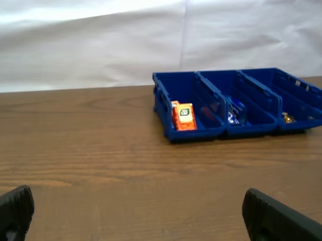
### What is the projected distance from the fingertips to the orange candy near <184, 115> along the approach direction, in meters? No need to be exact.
0.30 meters.

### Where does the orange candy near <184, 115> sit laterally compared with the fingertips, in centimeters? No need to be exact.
Right by 7 centimeters.

